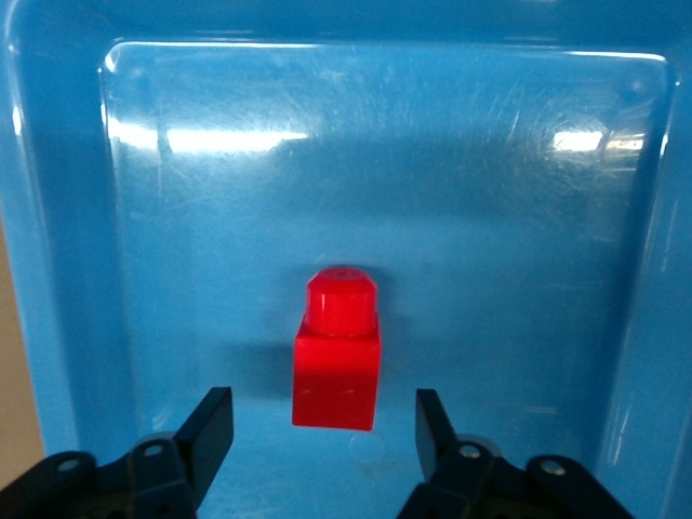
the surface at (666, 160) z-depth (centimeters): 15.9
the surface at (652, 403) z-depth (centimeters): 17.3
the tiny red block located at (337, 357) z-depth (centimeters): 15.1
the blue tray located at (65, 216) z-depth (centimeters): 15.2
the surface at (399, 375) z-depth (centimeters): 18.7
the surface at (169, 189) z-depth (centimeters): 16.7
